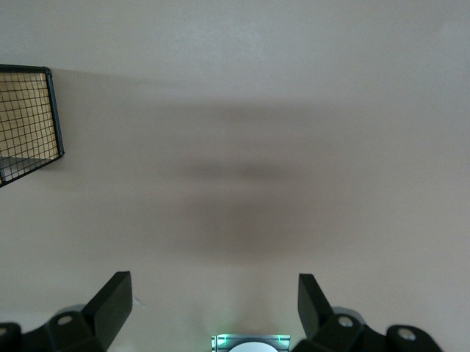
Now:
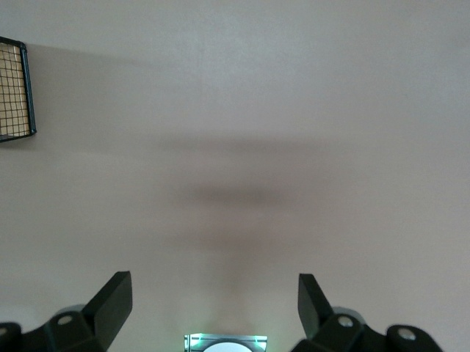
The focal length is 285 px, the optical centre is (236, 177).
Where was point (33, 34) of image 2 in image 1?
[57, 59]
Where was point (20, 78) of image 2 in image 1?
[47, 103]
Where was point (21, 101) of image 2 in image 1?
[49, 126]
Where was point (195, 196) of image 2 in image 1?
[220, 209]
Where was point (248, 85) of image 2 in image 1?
[272, 101]
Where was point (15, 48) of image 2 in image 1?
[41, 75]
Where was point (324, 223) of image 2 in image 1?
[345, 230]
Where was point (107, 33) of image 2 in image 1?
[130, 55]
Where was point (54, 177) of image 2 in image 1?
[83, 195]
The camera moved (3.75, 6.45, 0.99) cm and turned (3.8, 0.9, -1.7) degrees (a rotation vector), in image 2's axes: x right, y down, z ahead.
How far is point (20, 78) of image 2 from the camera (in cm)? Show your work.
Match in image 1: (47, 103)
Lens distortion: small
Corrected for the turn = (47, 103) rotated by (-3.8, -0.9, 1.7) degrees = (45, 117)
Parallax in y = 117 - 78 = 39 px
Pixels from centre = 117 - 177 = -60 px
Depth = (focal length * move down - pixels from centre * move ahead) / parallax = (285 * 6.45 - (-60) * 0.99) / 39 = (1838.25 - (-59.4)) / 39 = 1897.65 / 39 = 48.7 cm
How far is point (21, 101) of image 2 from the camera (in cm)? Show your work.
Match in image 1: (49, 126)
Lens distortion: small
Corrected for the turn = (49, 126) rotated by (-3.8, -0.9, 1.7) degrees = (46, 139)
Parallax in y = 139 - 101 = 38 px
Pixels from centre = 139 - 177 = -38 px
Depth = (focal length * move down - pixels from centre * move ahead) / parallax = (285 * 6.45 - (-38) * 0.99) / 38 = (1838.25 - (-37.62)) / 38 = 1875.87 / 38 = 49.4 cm
